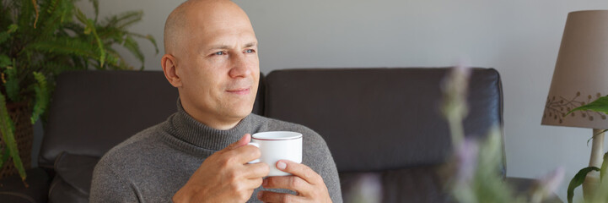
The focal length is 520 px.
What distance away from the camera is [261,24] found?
2.34 metres

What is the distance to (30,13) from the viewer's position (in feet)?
6.84

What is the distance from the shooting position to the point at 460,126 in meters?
0.25

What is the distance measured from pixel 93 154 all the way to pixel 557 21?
1831mm

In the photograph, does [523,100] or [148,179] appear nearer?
[148,179]

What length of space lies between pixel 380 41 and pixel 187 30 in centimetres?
136

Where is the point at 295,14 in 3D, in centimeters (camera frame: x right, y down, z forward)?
(-4, -39, 230)

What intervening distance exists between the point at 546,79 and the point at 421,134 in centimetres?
67

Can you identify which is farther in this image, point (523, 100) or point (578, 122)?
point (523, 100)

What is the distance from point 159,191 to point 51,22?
4.46 feet

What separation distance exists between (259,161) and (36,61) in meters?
1.97

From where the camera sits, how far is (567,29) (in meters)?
1.64

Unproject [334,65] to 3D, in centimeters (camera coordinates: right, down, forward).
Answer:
(13, -16, 229)

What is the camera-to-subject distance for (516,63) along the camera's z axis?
209 centimetres

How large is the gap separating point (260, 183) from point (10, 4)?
1965mm

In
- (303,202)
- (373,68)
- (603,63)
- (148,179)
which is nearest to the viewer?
(303,202)

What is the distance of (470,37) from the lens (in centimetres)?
213

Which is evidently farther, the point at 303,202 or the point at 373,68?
the point at 373,68

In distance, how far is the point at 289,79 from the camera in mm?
1895

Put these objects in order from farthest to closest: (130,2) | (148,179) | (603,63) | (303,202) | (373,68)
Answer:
(130,2) → (373,68) → (603,63) → (148,179) → (303,202)

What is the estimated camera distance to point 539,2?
80.4 inches

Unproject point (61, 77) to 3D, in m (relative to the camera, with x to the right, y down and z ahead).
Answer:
(-0.94, -0.09, 2.00)

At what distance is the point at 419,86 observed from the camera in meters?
1.81
